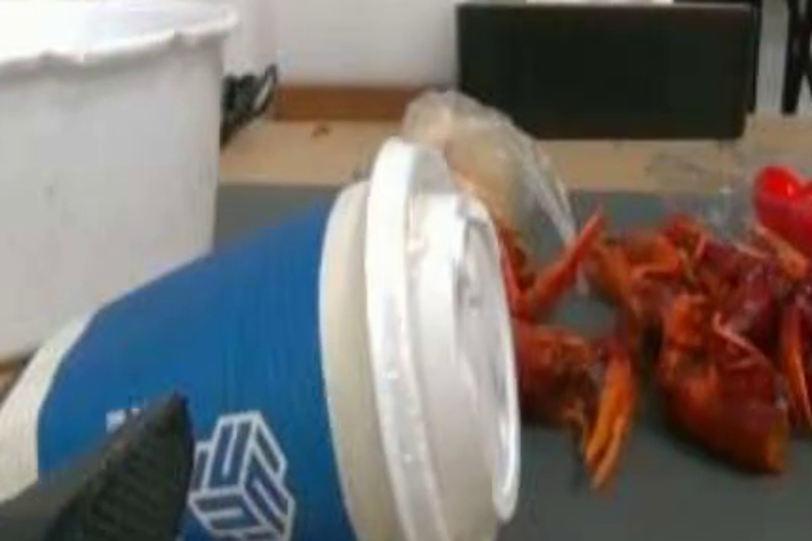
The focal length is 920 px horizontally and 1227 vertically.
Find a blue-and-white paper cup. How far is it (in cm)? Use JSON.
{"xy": [332, 347], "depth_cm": 20.3}
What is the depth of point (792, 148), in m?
0.708
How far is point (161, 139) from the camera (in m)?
0.373
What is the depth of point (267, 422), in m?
0.207
